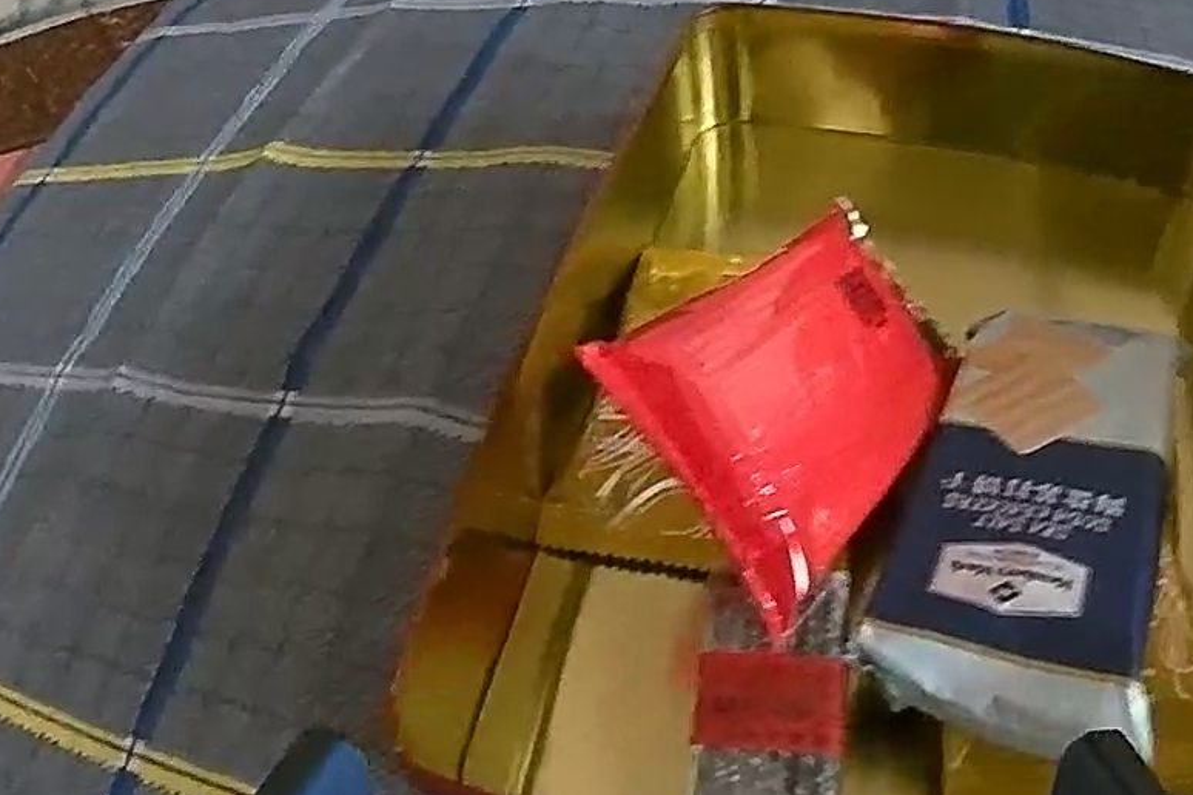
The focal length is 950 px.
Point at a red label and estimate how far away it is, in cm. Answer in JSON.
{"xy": [776, 729], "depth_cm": 16.3}
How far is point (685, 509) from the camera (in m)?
0.23
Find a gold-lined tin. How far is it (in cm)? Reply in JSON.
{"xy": [1024, 113], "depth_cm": 27.0}
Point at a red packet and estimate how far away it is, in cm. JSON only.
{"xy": [793, 405], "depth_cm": 18.8}
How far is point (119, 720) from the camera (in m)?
0.21
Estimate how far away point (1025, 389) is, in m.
0.20
